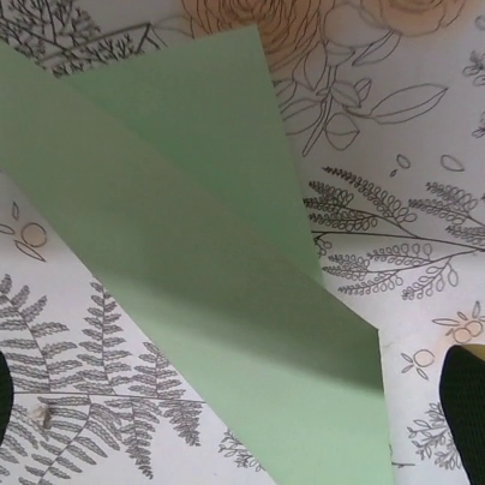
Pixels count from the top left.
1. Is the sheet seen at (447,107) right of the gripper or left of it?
right
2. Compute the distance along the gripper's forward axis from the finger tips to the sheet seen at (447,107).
53 millimeters
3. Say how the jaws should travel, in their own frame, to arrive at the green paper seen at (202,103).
6 millimeters left; 40 millimeters up; 55 millimeters forward
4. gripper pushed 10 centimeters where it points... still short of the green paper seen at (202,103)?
no
